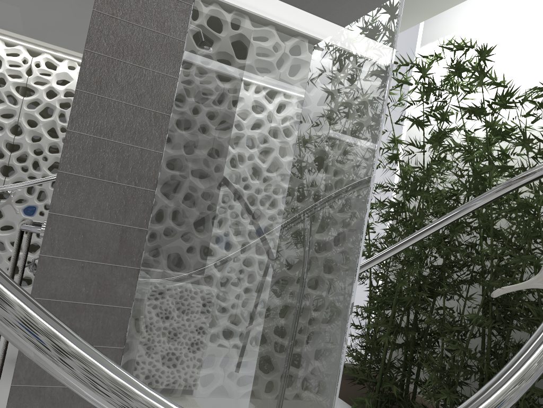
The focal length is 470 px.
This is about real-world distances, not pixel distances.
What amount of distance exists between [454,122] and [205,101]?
473cm

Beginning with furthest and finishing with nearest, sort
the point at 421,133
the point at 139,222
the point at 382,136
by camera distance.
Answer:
the point at 382,136 > the point at 421,133 > the point at 139,222

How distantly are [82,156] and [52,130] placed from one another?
18.0 ft

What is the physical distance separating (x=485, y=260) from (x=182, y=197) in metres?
3.66

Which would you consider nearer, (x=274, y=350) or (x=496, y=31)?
(x=274, y=350)

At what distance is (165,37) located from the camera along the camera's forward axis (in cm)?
162

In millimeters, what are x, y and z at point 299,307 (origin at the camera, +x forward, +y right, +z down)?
(1843, 111, 404)

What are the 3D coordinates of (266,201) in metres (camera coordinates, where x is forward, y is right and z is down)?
(1.78, -0.02, -0.01)

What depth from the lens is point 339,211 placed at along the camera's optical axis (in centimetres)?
192

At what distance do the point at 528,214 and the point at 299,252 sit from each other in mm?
2770

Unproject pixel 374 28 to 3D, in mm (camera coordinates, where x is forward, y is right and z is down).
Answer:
(1981, 432, -738)

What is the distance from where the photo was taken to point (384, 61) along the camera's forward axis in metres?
2.00

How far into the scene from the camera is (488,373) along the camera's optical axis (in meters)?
4.00

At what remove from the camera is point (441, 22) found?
6253 mm

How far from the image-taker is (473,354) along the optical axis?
13.1 feet

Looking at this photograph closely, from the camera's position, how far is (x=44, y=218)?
5668mm

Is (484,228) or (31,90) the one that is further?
(31,90)

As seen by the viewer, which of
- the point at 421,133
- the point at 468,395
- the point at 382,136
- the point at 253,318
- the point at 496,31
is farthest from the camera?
the point at 382,136

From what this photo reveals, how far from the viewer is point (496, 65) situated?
5269 mm

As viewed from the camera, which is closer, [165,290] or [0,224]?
[165,290]

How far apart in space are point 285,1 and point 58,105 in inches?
188

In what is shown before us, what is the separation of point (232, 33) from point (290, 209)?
687 mm

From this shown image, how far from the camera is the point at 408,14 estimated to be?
5.00 metres
